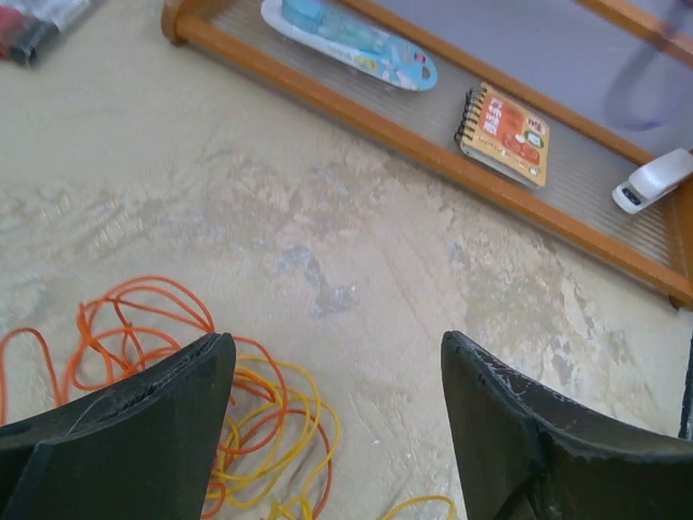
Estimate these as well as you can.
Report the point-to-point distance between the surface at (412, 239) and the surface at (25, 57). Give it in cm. 28.5
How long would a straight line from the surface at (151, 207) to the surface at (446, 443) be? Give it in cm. 22.4
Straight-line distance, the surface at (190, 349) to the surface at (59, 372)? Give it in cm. 14.0
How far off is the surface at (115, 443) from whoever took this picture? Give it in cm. 7.7
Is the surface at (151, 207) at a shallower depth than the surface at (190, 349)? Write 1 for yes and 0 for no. 0
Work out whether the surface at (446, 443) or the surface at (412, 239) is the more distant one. surface at (412, 239)
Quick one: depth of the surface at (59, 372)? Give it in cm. 22.1
